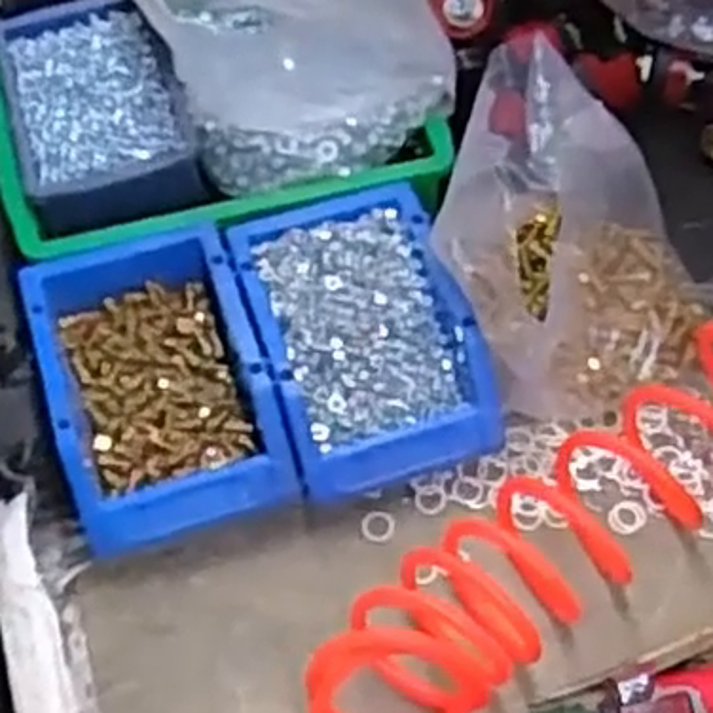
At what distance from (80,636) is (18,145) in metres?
0.275

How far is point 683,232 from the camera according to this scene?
2.542 ft

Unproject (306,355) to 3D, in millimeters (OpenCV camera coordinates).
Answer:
(-26, 0, 663)

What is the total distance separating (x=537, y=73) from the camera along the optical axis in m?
0.683

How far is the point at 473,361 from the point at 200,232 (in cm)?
16.3

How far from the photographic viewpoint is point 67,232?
691 mm

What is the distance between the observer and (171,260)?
694mm

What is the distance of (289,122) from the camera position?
2.285 feet

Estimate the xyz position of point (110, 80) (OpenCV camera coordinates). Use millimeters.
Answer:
(-141, -159, 743)

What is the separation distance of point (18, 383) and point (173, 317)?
101 mm

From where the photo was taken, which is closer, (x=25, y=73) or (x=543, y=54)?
(x=543, y=54)

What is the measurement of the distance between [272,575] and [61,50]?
33.8 cm

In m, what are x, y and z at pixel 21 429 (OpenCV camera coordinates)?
(-0.183, 0.040, 0.709)

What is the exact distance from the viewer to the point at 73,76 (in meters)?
0.750

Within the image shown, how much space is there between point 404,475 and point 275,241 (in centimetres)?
14.5

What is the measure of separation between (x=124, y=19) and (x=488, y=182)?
0.269 metres

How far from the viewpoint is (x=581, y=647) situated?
61.7 centimetres

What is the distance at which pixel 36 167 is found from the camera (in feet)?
2.348

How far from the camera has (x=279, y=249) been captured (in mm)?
687
